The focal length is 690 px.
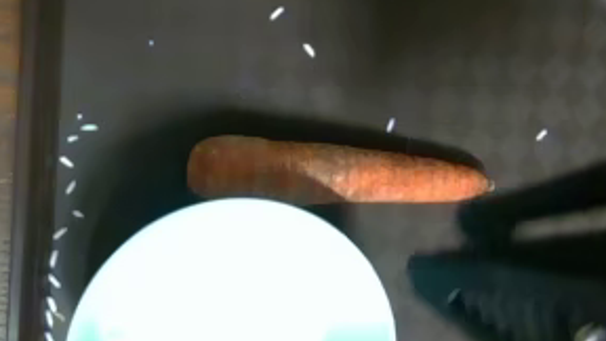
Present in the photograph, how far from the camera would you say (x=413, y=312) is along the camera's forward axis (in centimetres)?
31.2

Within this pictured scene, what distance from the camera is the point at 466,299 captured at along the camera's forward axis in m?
0.19

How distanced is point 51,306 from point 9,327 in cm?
1.8

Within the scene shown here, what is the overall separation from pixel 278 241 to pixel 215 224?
27 millimetres

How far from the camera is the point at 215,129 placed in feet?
0.90

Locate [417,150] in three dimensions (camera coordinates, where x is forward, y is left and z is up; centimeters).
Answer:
(30.5, -4.7, 0.9)

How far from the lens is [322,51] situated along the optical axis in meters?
0.29

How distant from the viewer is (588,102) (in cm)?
33.1

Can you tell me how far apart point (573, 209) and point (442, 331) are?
0.15 meters

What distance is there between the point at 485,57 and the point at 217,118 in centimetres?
12.1

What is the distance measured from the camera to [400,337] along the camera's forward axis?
12.24 inches

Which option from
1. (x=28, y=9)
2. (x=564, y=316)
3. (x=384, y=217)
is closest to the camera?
(x=564, y=316)

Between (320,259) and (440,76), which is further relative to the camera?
(440,76)

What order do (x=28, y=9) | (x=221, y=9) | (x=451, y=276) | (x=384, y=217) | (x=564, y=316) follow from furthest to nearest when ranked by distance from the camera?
1. (x=384, y=217)
2. (x=221, y=9)
3. (x=28, y=9)
4. (x=451, y=276)
5. (x=564, y=316)

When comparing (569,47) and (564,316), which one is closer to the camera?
(564,316)

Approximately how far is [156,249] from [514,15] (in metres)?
0.18

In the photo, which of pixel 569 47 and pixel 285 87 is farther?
pixel 569 47

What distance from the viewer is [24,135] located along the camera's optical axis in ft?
0.82

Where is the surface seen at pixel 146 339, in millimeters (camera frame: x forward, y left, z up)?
(270, 63, -68)

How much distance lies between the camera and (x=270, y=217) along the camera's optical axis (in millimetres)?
274

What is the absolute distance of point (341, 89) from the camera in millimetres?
291

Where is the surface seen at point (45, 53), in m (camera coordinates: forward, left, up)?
(0.250, 0.099, 0.045)

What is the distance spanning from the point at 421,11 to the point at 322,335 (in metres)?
0.14
